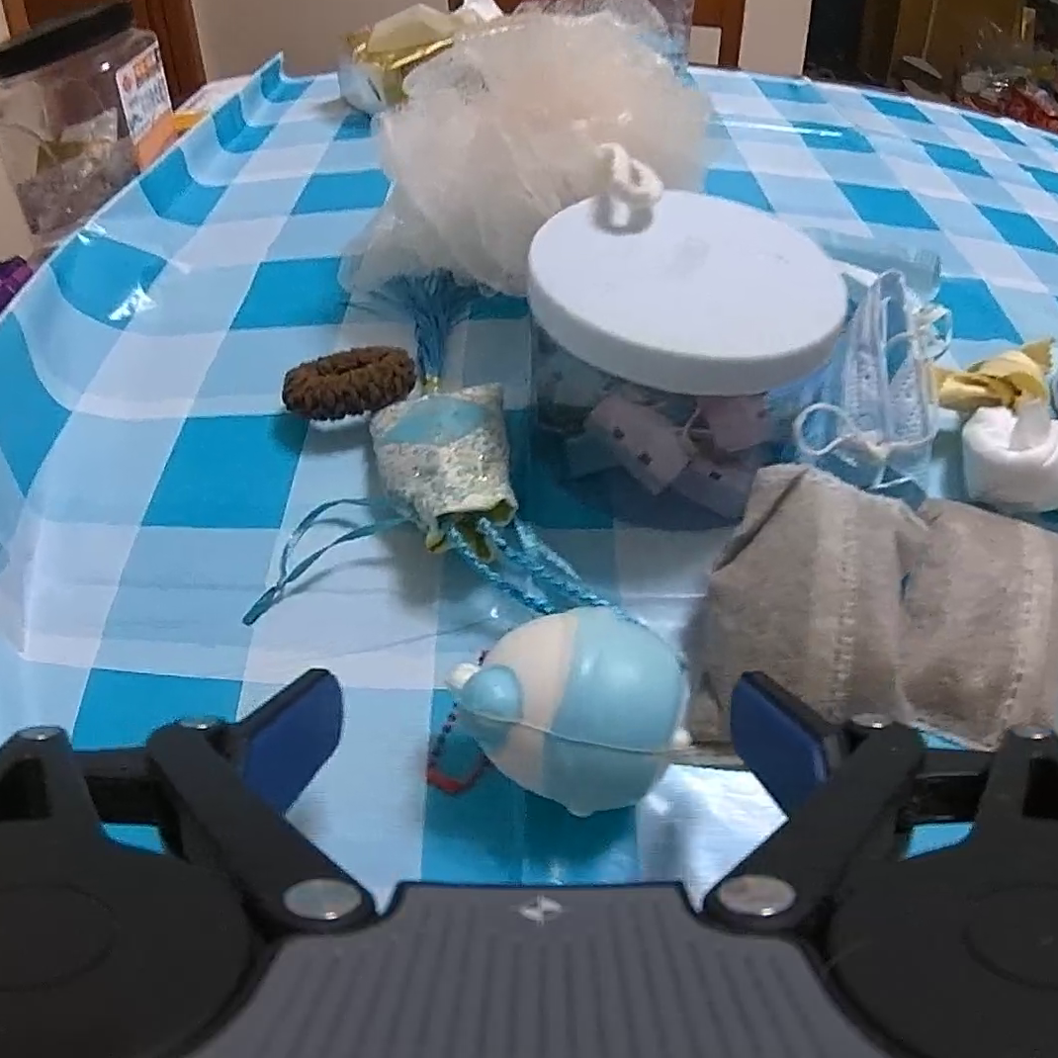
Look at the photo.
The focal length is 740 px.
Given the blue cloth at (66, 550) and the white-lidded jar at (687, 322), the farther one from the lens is the blue cloth.
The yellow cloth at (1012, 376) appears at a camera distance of 24.2cm.
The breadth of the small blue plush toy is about 4.6cm.
